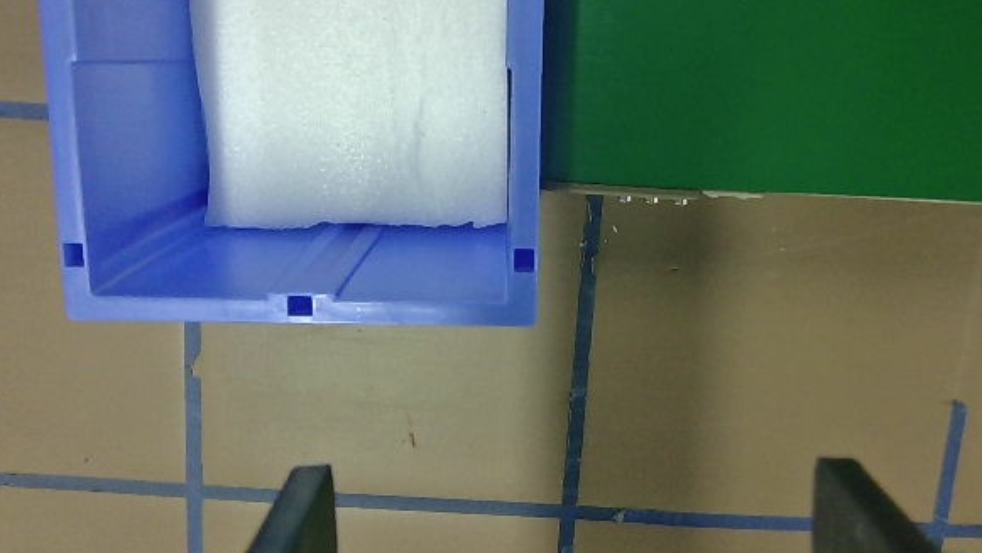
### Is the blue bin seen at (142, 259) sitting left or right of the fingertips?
left

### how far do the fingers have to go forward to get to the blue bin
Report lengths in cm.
21.2 centimeters

